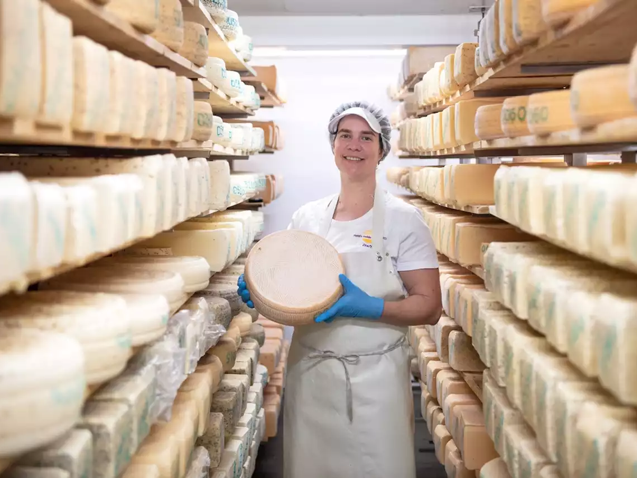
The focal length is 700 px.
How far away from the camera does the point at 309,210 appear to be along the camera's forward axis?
294 cm

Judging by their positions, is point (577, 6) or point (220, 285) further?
point (220, 285)

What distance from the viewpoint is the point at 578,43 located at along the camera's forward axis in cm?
207

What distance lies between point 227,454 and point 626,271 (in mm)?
1825

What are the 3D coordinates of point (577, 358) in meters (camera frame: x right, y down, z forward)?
(0.60, 0.28, 1.61)

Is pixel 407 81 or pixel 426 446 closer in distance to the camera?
pixel 426 446

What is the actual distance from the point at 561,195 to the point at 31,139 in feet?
4.04

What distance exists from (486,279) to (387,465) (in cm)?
78

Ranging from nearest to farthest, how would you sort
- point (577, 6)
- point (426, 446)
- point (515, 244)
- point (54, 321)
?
point (54, 321) → point (577, 6) → point (515, 244) → point (426, 446)

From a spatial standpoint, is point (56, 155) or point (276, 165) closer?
point (56, 155)

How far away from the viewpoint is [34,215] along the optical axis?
1142 mm

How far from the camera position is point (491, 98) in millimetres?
3290

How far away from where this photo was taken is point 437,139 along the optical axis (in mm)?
3947

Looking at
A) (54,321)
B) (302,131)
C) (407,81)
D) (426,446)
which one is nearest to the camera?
(54,321)

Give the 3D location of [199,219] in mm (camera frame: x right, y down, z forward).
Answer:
(-545, -87, 3202)

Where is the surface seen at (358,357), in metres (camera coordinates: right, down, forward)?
(0.15, 0.44, 2.61)

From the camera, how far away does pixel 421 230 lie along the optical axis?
270cm

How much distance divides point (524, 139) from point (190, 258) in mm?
1171

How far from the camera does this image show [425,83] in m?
4.57

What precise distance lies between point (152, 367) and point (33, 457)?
54cm

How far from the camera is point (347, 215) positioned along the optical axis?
110 inches

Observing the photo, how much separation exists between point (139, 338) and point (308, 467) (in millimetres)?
1268

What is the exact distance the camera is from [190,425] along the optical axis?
215cm
